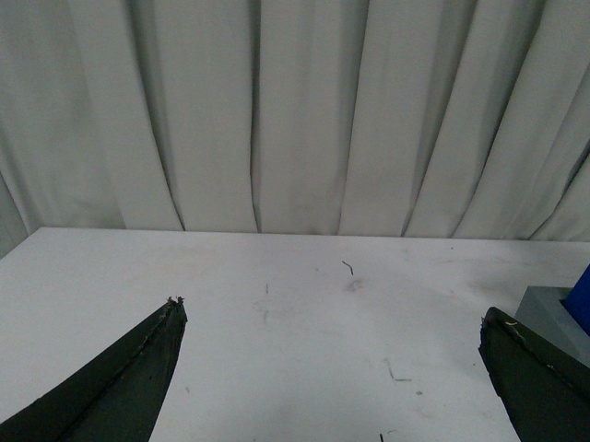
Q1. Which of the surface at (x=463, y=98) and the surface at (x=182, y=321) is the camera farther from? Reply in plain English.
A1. The surface at (x=463, y=98), it's more distant.

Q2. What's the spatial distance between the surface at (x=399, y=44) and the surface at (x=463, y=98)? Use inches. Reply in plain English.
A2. They're about 4.5 in apart.

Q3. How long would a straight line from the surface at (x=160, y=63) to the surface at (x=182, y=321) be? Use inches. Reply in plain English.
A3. I'd say 17.2 in.

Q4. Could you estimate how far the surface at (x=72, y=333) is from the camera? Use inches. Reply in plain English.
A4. The camera is 16.8 in from the surface at (x=72, y=333).

